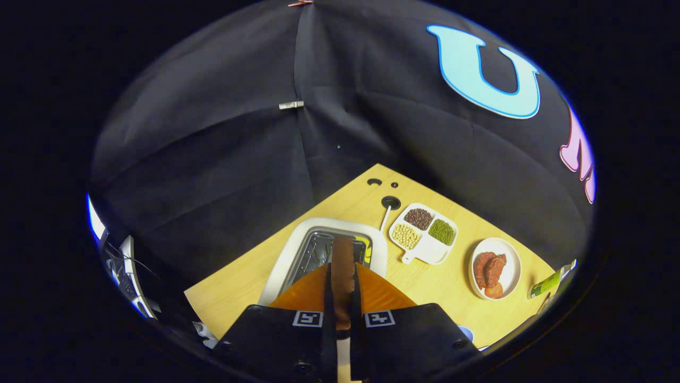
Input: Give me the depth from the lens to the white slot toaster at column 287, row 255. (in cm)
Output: 18.6
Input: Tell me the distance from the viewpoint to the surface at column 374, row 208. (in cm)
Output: 45.9
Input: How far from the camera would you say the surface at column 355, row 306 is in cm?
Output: 8.0
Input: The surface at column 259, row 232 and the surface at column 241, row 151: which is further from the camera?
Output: surface at column 259, row 232
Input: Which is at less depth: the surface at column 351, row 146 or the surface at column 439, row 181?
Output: surface at column 439, row 181
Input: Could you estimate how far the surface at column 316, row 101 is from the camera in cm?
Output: 61.8
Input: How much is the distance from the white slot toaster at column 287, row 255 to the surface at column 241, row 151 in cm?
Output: 57.5
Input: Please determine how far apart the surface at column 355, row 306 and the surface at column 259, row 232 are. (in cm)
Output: 86.8
